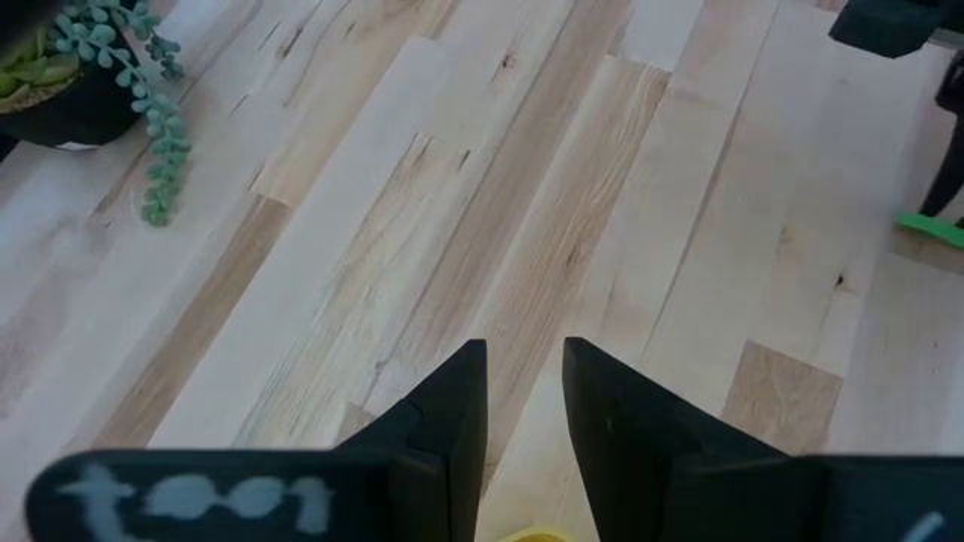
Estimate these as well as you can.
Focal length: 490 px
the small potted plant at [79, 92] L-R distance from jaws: left: 25.3 cm
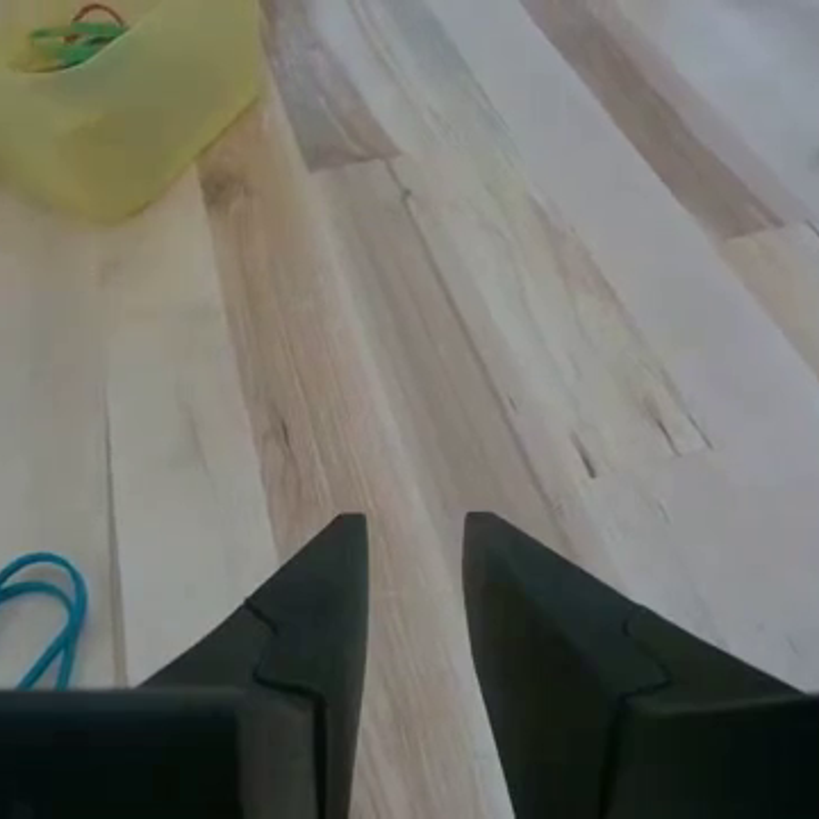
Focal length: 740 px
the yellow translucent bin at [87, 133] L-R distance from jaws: left: 10.7 cm
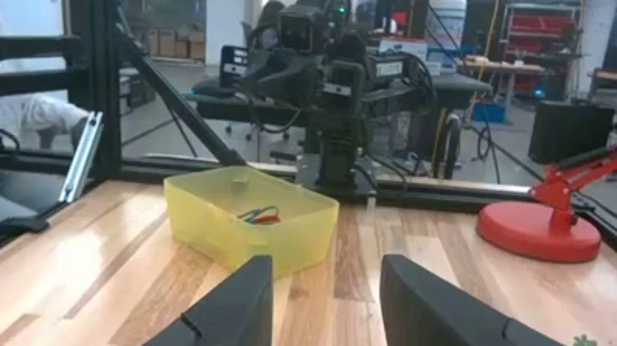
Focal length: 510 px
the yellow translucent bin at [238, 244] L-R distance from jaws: left: 5.4 cm
